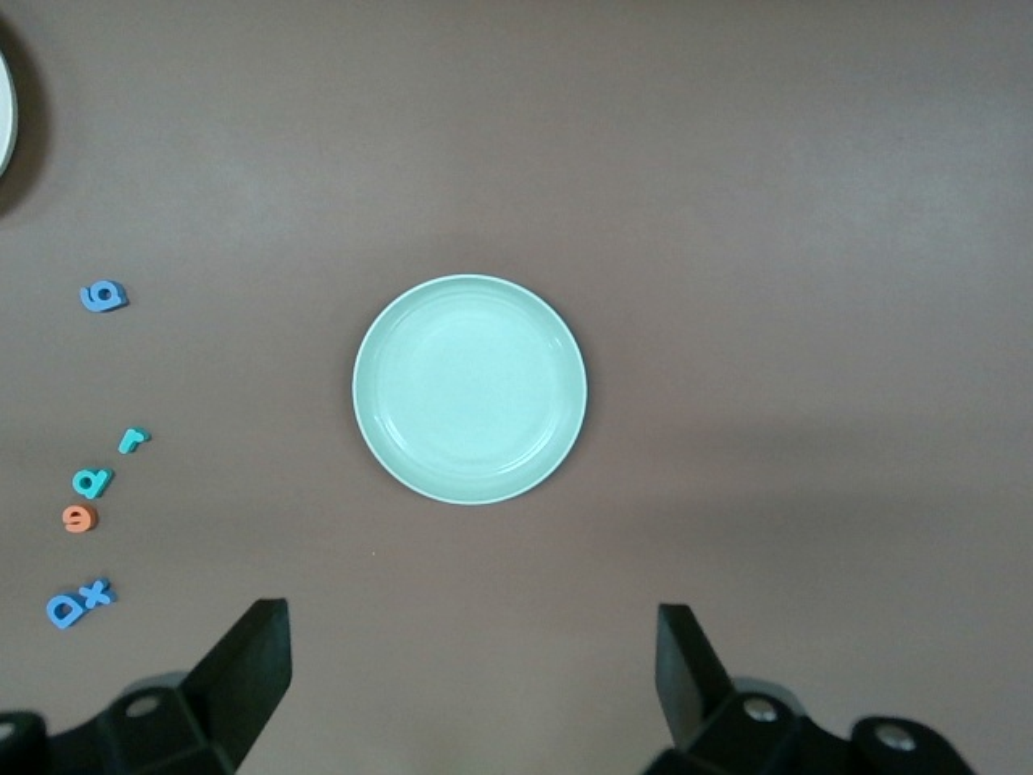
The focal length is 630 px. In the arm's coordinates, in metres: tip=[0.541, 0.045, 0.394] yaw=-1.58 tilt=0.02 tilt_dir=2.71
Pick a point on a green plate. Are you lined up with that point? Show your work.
Green plate: at (468, 380)
Where the gripper would land: (508, 397)
Offset right in the picture ≈ -0.034 m
Offset up in the picture ≈ 0.016 m
Picture right, in the arm's axes = (cos(yaw), sin(yaw)) = (cos(-1.58), sin(-1.58)) = (-0.009, -1.000)
Picture up, in the arm's axes = (-sin(yaw), cos(yaw)) = (1.000, -0.009)
Move = offset right * picture right + offset up * picture up = -0.034 * (-0.009, -1.000) + 0.016 * (1.000, -0.009) = (0.016, 0.034) m
Target = tip + move = (0.541, 0.045) + (0.016, 0.034) = (0.557, 0.079) m
Length of the move = sqrt(0.016^2 + 0.034^2) = 0.038 m
Lined up (within 0.02 m)? 0.038 >= 0.02, so no
